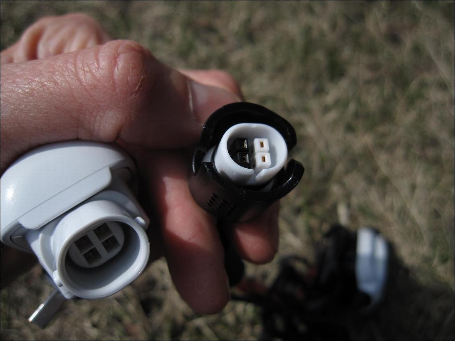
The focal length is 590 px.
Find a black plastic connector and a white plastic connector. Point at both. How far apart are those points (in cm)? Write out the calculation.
Black plastic connector: at (224, 189), depth ≈ 15.0 cm
White plastic connector: at (258, 154), depth ≈ 15.3 cm
Gap across the image ≈ 1.3 cm
Depth gap = 15.3 − 15.0 = 0.3 cm
Straight-line distance = √(gap across the image² + depth gap²) = √(1.3² + 0.3²) = 1.3 cm
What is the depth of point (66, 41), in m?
0.210
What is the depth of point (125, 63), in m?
0.159
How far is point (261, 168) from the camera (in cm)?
15.3
